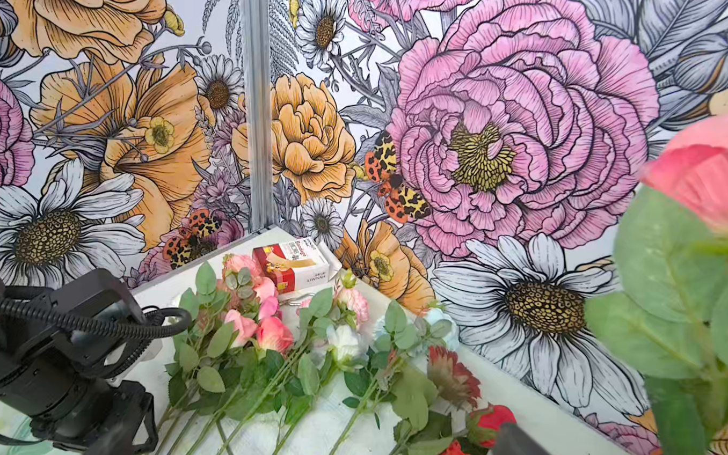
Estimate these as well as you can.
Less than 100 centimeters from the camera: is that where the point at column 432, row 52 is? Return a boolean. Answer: True
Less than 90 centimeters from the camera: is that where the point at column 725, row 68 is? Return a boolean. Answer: True
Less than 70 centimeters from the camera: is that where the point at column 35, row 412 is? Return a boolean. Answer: True
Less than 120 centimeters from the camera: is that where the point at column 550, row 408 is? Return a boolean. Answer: True
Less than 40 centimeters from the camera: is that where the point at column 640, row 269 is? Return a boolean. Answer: True
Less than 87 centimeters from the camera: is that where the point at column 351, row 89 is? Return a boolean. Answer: True
